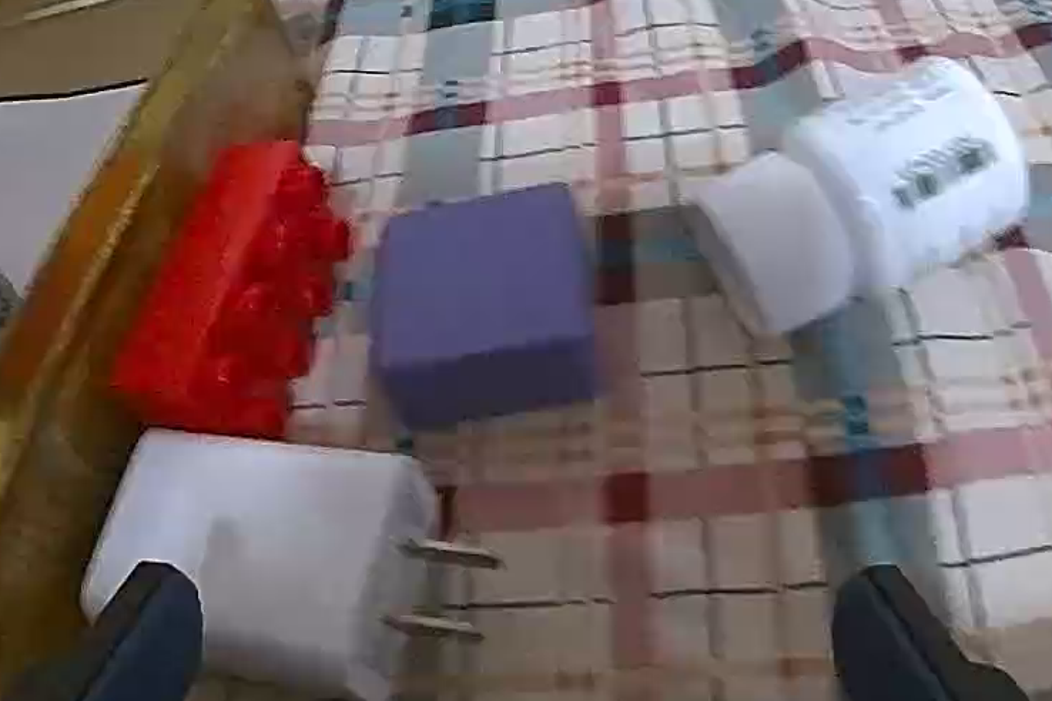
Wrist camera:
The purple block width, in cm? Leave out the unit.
3.9
